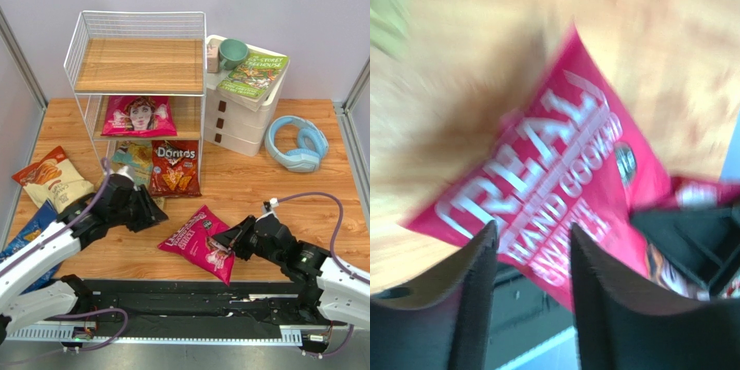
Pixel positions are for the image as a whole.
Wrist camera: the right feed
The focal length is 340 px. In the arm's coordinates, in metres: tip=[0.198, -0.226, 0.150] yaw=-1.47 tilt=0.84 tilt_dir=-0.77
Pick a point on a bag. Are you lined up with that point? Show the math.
Bag: pixel (565, 152)
Spot straight below the gripper: (411, 156)
Offset right in the image ≈ 0.082 m
Offset up in the image ≈ 0.007 m
Image right, in the arm's axes = (cos(yaw), sin(yaw)) = (cos(-1.47), sin(-1.47)) = (0.101, -0.995)
Image up, in the arm's axes = (-sin(yaw), cos(yaw)) = (0.995, 0.101)
Move = offset right × image right + offset up × image up = 0.082 × (0.101, -0.995) + 0.007 × (0.995, 0.101) = (0.015, -0.081) m
Goal = tip + move = (0.198, -0.226) + (0.015, -0.081) = (0.213, -0.307) m
Length of the move = √(0.015² + (-0.081)²) = 0.082 m
Lined up (within 0.02 m)? 0.082 ≥ 0.02, so no
